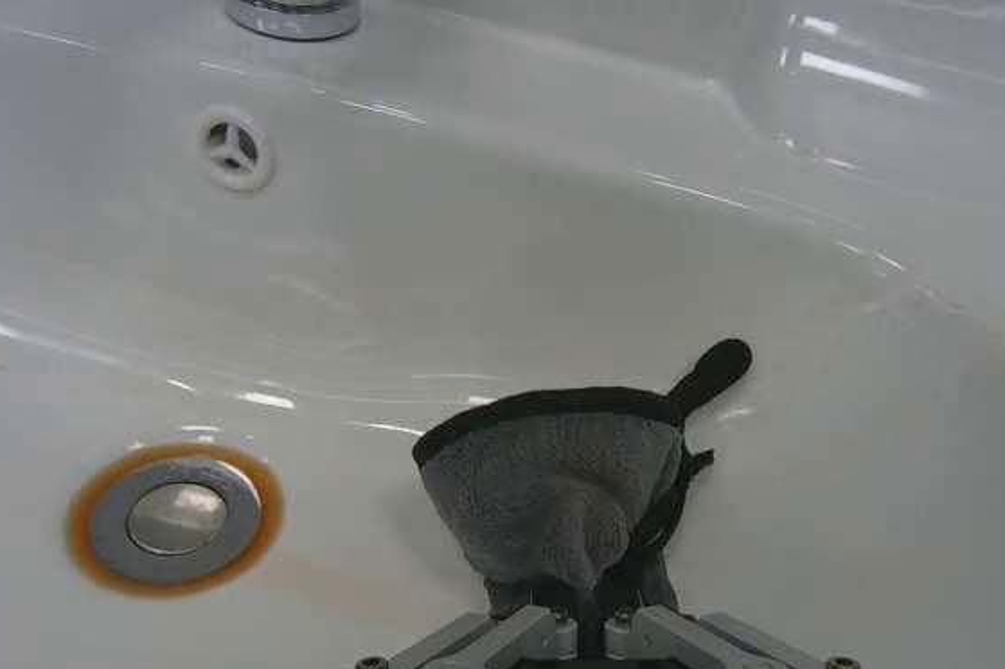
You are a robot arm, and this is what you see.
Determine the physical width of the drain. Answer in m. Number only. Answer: 0.059
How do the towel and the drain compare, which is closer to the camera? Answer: towel
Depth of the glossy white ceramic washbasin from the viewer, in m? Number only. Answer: 0.248
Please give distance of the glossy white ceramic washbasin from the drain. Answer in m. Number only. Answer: 0.265
